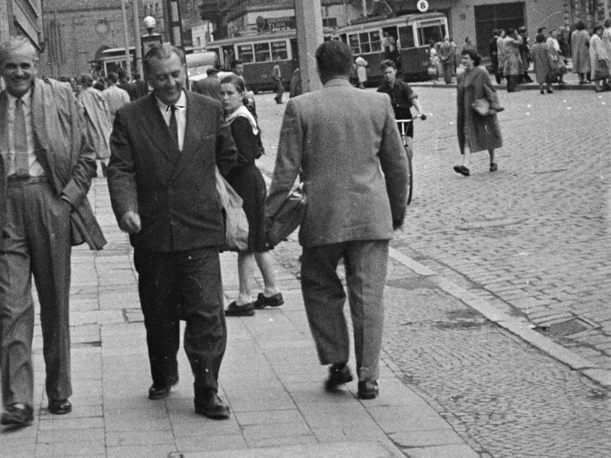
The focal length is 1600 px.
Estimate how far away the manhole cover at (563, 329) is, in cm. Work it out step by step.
Edges: (541, 333), (587, 322)
Real size ≈ 28.2 cm
Size in pixels = √((587 − 541)² + (333 − 322)²) = 47 px
Depth = focal length × real size ÷ size in pixels = 1600 × 28.2 ÷ 47 = 960.0 cm
